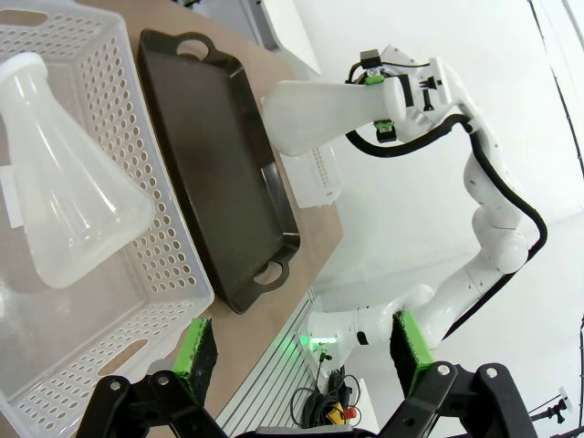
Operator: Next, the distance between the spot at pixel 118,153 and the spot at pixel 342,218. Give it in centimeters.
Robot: 165.7
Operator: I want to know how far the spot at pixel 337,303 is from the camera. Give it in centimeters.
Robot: 200.0
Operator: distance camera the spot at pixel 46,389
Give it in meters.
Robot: 0.167
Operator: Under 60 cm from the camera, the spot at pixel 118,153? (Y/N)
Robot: Y.
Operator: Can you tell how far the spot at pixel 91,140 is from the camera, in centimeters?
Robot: 21.2
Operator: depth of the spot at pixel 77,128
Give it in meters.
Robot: 0.204
